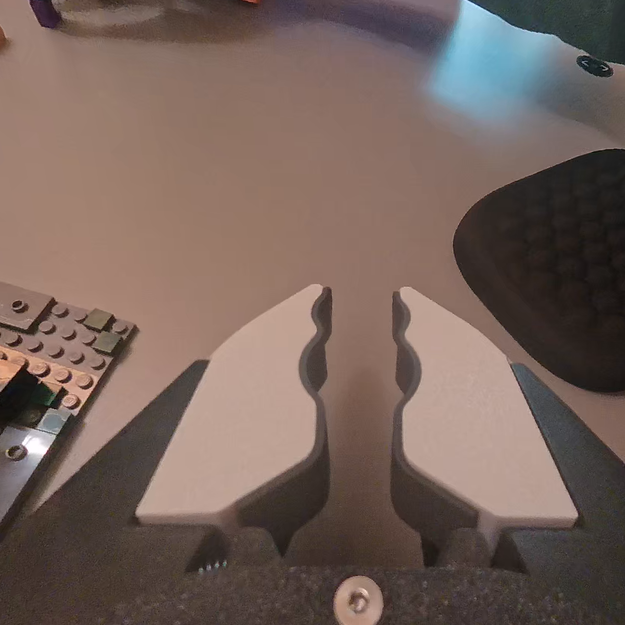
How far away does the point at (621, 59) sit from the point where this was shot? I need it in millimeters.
Roughly 239 mm.
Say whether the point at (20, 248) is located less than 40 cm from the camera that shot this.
Yes.
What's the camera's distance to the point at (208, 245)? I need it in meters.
Roughly 0.21 m.
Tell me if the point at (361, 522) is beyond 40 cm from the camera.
No.
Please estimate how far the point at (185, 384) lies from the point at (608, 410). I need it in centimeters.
Roughly 18 cm.
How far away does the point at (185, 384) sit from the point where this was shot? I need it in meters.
Roughly 0.09 m.
